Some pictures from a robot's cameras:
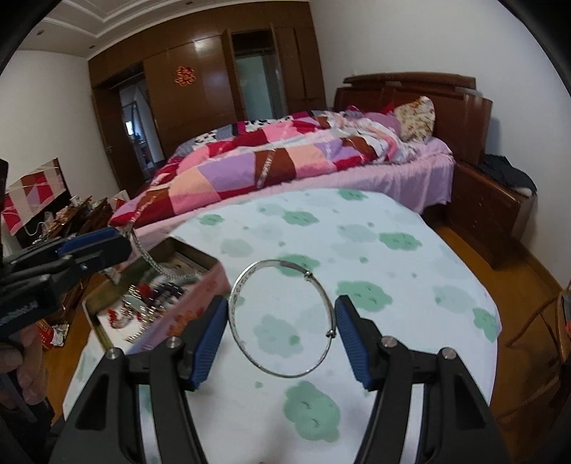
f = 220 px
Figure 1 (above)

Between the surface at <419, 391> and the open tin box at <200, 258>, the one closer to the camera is the surface at <419, 391>.
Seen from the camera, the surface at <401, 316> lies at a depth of 21.0 centimetres.
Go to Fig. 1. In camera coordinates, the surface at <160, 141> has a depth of 269.3 centimetres.
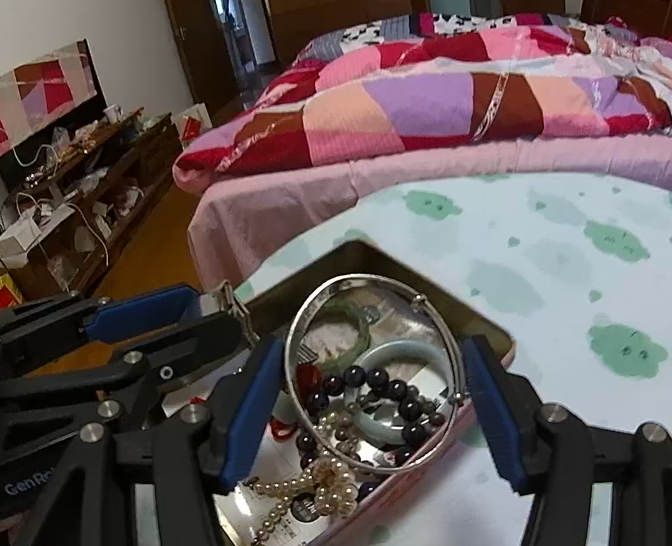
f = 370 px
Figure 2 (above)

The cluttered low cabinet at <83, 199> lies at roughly 137.9 centimetres from the camera.
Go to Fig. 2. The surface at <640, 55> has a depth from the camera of 75.6 centimetres.
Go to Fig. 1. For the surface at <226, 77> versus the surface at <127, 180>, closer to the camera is the surface at <226, 77>.
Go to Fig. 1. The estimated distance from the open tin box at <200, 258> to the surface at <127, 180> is 371.4 centimetres.
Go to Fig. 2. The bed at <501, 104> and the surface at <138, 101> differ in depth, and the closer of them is the bed at <501, 104>.
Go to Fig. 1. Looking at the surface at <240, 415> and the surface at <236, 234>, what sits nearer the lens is the surface at <240, 415>.
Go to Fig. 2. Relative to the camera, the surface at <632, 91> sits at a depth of 68.5 centimetres.
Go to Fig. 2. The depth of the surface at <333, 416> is 20.5 centimetres.
